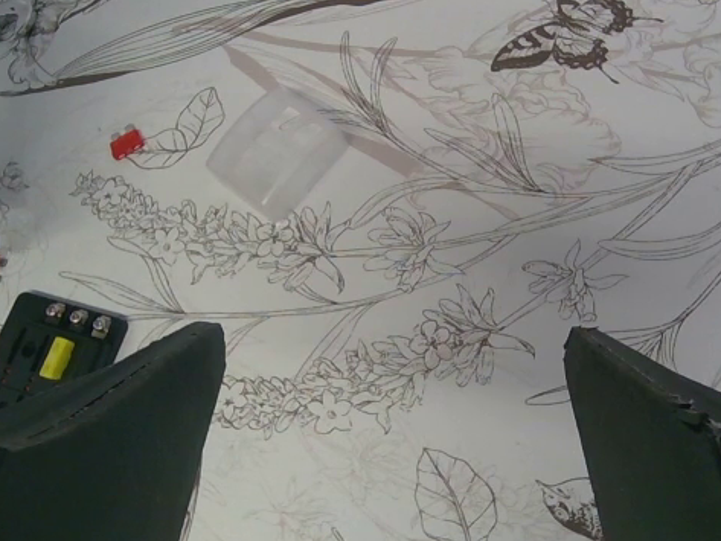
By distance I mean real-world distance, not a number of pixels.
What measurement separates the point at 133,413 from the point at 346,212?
219 mm

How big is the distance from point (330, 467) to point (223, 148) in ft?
0.606

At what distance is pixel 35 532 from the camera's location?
7.7cm

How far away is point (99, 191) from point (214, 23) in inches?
4.96

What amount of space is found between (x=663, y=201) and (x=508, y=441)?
0.134 meters

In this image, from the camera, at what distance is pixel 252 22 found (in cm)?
37.2

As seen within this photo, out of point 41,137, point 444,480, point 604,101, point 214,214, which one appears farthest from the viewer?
point 41,137

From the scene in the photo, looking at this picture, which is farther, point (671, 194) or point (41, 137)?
point (41, 137)

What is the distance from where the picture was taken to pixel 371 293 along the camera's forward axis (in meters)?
0.294

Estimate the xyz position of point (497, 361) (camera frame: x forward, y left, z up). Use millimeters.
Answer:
(268, -62, -41)

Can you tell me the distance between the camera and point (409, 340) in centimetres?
28.1

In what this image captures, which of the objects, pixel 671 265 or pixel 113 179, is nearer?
pixel 671 265

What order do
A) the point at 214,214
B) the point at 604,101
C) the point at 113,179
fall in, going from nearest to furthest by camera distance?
the point at 604,101, the point at 214,214, the point at 113,179

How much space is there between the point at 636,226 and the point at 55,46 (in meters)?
0.379

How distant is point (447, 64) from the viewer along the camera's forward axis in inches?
12.91

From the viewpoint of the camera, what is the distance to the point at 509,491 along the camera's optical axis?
0.817ft

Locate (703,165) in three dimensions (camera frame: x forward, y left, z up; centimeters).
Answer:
(27.4, -16.4, 5.0)

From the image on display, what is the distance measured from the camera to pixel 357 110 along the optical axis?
13.06 inches

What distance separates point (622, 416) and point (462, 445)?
15.8 cm

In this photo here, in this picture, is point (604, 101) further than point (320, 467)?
Yes

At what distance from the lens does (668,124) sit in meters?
0.285

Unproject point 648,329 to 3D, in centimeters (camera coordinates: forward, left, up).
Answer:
(25.6, -12.8, -2.6)

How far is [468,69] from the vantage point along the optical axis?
323 mm
